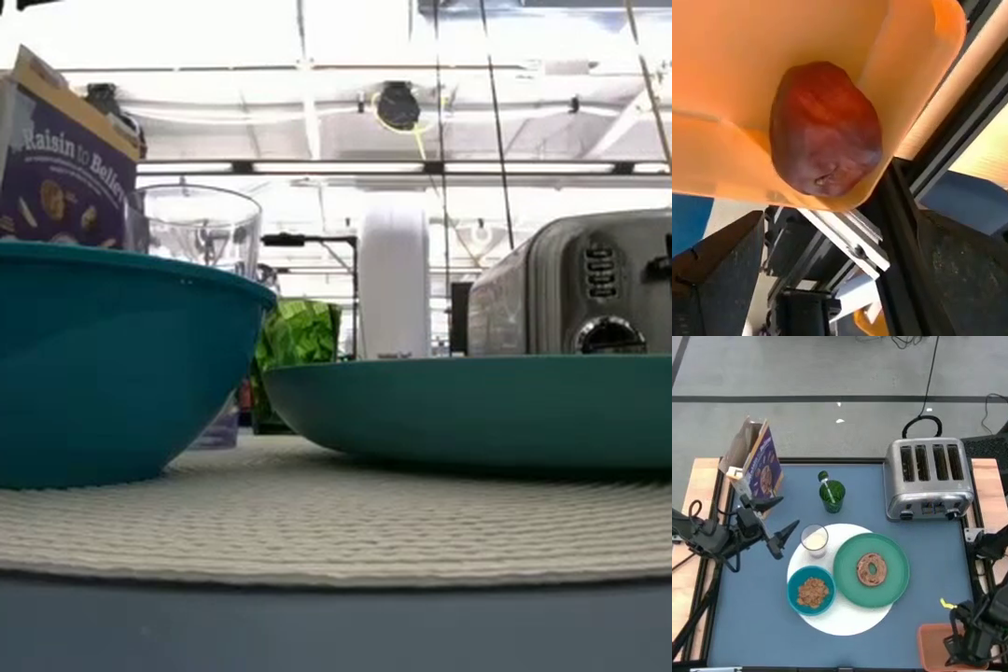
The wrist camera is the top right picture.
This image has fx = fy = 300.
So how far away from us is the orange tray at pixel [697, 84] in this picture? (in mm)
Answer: 191mm
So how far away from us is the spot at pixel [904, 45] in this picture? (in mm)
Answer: 174mm
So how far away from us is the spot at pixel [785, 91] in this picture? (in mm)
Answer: 167mm
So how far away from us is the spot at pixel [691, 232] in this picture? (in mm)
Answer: 490mm
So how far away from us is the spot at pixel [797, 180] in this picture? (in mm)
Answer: 170mm
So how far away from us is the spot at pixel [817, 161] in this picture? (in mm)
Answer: 159mm
